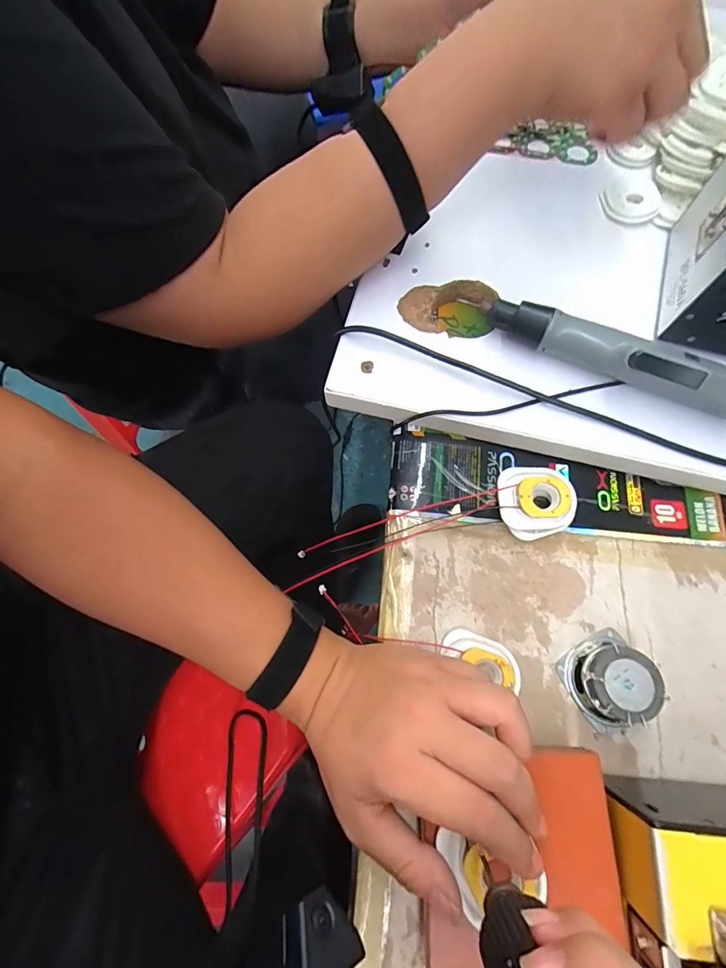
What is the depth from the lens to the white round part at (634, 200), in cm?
39.1
